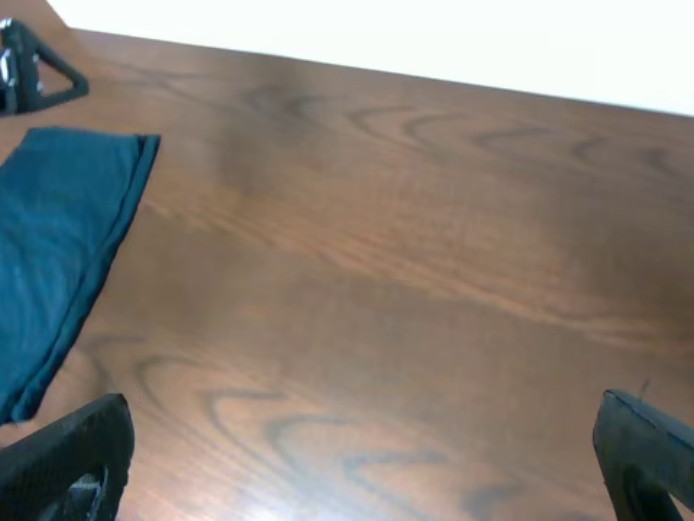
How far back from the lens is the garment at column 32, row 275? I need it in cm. Around 72.5 centimetres.
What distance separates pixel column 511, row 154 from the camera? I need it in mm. Around 654 millimetres.
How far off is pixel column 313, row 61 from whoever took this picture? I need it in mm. Around 815 millimetres.
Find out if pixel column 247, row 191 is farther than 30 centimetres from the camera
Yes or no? Yes.
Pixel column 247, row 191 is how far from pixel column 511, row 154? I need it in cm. Around 39.0 centimetres.
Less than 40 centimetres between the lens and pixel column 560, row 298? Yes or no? No.
